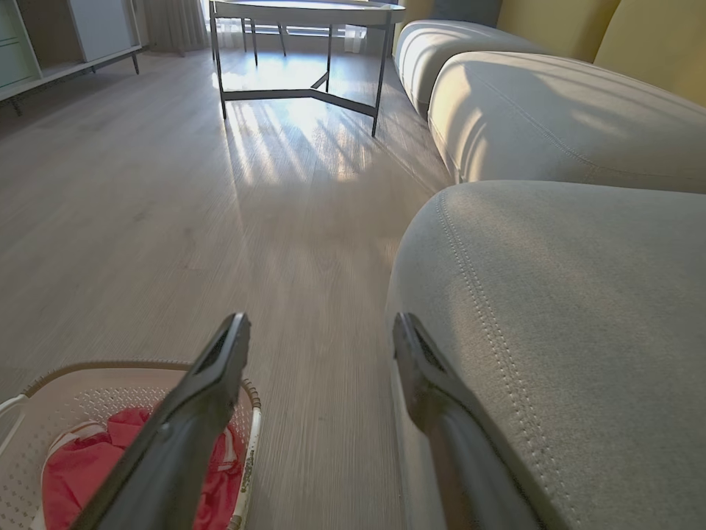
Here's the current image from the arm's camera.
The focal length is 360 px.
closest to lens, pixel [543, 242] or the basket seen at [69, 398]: Pixel [543, 242].
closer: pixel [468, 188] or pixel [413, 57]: Pixel [468, 188].
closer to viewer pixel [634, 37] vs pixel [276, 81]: Pixel [634, 37].
